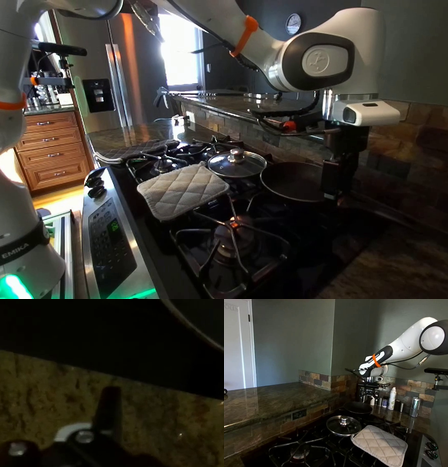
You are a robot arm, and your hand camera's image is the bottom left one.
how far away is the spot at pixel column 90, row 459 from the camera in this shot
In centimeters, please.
10.7
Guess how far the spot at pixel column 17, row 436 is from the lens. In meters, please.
0.321
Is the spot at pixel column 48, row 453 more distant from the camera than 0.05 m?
Yes
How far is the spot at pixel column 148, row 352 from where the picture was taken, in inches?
10.4
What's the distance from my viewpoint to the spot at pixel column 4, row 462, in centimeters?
10.6
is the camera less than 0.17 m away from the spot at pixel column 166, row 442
No
